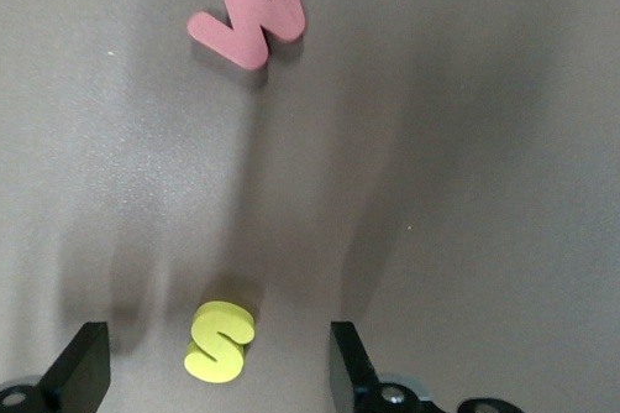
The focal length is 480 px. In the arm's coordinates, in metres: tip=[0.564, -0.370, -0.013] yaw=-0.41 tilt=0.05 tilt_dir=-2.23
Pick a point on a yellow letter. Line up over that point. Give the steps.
Yellow letter: at (222, 327)
Spot straight below the gripper: (219, 339)
Error right in the image ≈ 0.001 m
Error up in the image ≈ 0.009 m
Image right, in the arm's axes = (cos(yaw), sin(yaw)) = (cos(-0.41), sin(-0.41)) = (0.917, -0.399)
Image up, in the arm's axes = (-sin(yaw), cos(yaw)) = (0.399, 0.917)
Move = error right × image right + error up × image up = 0.001 × (0.917, -0.399) + 0.009 × (0.399, 0.917) = (0.005, 0.008) m
Goal = tip + move = (0.564, -0.370) + (0.005, 0.008) = (0.569, -0.362) m
Distance to move = √(0.005² + 0.008²) = 0.009 m
Lined up already (within 0.02 m)? 0.009 < 0.02, so yes
